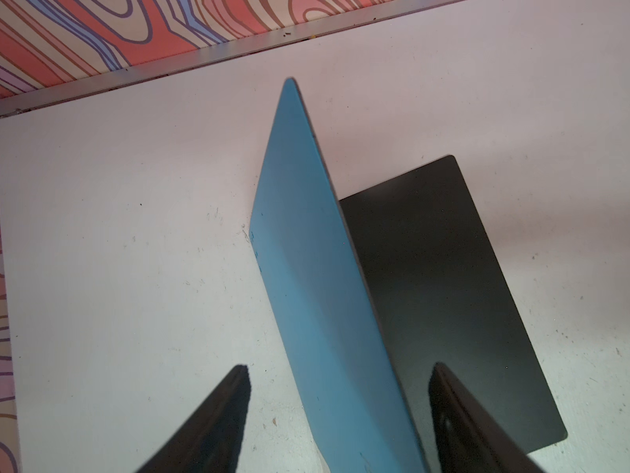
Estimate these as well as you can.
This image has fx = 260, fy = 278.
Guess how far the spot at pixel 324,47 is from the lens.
32.4 centimeters

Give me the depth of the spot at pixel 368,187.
30.5 centimeters

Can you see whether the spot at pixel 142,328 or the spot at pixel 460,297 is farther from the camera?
the spot at pixel 142,328

